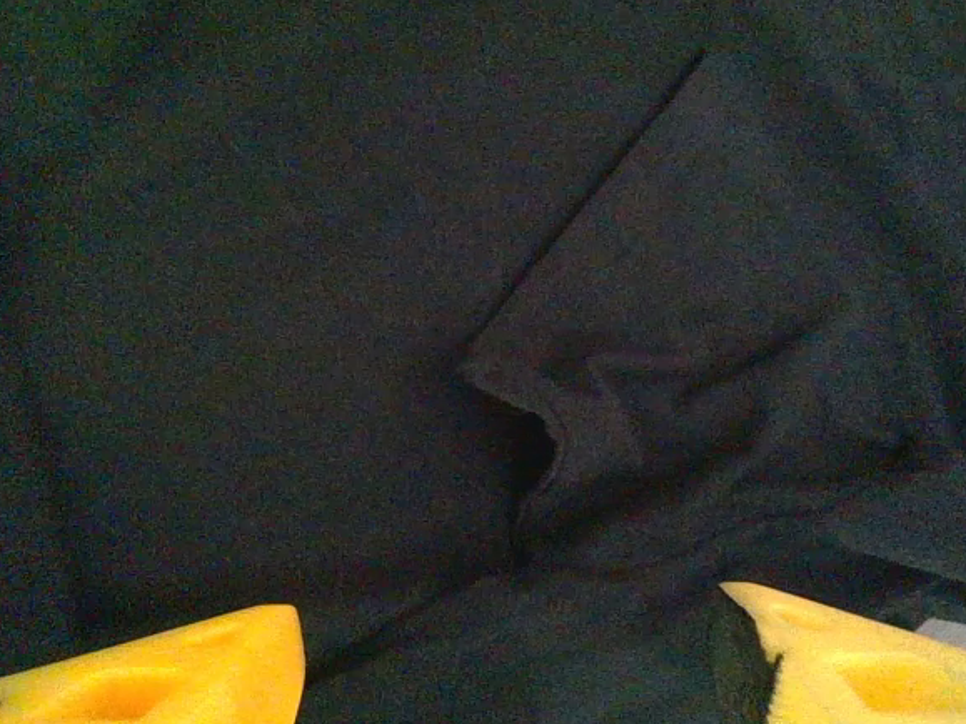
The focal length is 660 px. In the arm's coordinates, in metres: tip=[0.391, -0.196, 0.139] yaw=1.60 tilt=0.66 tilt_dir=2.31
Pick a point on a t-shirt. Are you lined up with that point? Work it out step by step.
T-shirt: at (386, 307)
Where the gripper would land, going straight down: (308, 484)
Error right in the picture ≈ 0.025 m
Error up in the picture ≈ 0.052 m
Picture right, in the arm's axes = (cos(yaw), sin(yaw)) = (cos(1.60), sin(1.60)) = (-0.029, 1.000)
Picture up, in the arm's axes = (-sin(yaw), cos(yaw)) = (-1.000, -0.029)
Move = error right × picture right + error up × picture up = 0.025 × (-0.029, 1.000) + 0.052 × (-1.000, -0.029) = (-0.053, 0.023) m
New position = tip + move = (0.391, -0.196) + (-0.053, 0.023) = (0.338, -0.173) m
Distance to move = √((-0.053)² + 0.023²) = 0.058 m
Lined up (within 0.02 m)? 0.058 ≥ 0.02, so no
